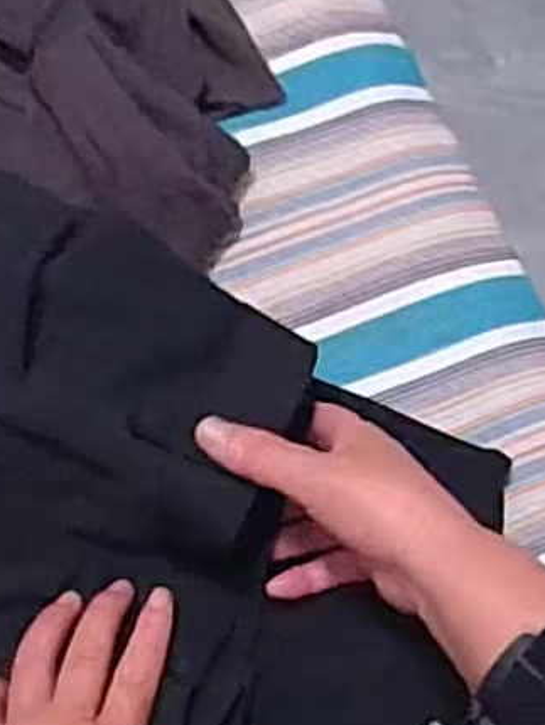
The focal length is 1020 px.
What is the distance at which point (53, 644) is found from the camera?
46.4 centimetres

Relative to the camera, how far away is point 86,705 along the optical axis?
1.450 feet

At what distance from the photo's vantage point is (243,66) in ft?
2.05

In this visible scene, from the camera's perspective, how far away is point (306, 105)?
0.62 metres

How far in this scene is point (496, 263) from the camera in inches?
23.21

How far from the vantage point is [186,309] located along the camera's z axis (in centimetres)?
46.1

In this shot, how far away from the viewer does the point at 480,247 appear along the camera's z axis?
0.59m

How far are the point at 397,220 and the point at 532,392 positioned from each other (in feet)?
0.41

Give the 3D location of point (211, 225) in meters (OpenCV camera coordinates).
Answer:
(-0.031, -0.072, 0.564)

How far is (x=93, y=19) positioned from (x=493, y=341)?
0.940ft

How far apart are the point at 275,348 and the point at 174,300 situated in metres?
0.05

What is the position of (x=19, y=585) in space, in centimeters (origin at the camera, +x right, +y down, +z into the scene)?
(-12.0, 10.8, 48.7)

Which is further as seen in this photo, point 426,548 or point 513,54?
point 513,54

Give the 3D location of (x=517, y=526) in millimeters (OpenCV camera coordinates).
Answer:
(127, 85, 513)

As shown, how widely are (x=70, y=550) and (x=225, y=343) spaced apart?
128 millimetres

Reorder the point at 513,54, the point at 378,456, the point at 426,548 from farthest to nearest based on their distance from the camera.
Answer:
the point at 513,54
the point at 378,456
the point at 426,548

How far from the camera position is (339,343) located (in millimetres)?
559

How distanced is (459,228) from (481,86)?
2.612 feet

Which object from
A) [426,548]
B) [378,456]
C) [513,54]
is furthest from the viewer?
[513,54]

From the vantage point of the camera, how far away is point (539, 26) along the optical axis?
135.7 cm

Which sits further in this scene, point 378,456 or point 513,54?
point 513,54

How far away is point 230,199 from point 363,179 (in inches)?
3.16
